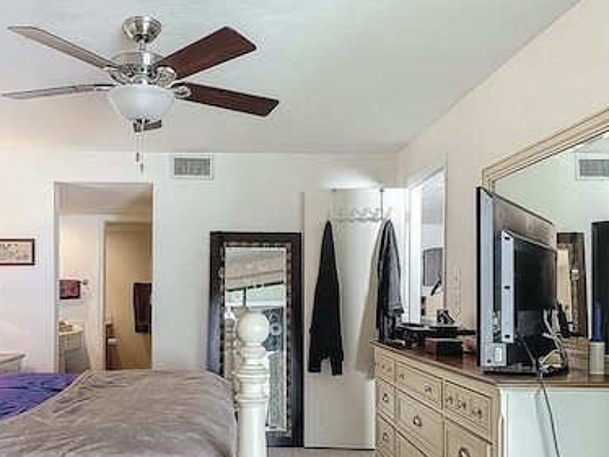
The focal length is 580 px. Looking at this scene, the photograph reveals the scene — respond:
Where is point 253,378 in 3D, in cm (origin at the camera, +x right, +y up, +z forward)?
(-16, -47, 176)

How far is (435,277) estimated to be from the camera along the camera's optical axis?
406 centimetres

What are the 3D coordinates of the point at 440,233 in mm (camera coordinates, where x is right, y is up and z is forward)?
(884, -45, 4012)

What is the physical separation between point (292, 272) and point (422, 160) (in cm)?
132

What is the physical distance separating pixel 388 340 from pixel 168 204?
2179 millimetres

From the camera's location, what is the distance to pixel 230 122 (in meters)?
3.94

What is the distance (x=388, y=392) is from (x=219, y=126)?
208cm

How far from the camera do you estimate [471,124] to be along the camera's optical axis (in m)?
3.46

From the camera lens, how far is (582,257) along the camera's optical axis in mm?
2360

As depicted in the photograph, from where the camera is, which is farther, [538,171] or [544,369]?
[538,171]

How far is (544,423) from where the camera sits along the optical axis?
1.83 metres

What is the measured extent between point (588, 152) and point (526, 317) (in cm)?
69

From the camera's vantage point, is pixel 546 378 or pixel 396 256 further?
pixel 396 256

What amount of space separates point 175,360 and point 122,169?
5.33ft

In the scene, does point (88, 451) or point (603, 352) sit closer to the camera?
point (88, 451)

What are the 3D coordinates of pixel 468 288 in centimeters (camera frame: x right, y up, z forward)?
(94, -36, 352)

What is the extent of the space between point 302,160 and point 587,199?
9.18 feet

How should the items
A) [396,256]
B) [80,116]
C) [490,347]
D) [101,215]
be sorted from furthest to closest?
[101,215]
[396,256]
[80,116]
[490,347]

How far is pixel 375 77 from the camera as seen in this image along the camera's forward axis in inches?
125

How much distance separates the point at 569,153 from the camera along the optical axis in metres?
2.45

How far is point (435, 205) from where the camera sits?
420cm

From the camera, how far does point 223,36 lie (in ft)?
6.57

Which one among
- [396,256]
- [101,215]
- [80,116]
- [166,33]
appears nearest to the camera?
[166,33]
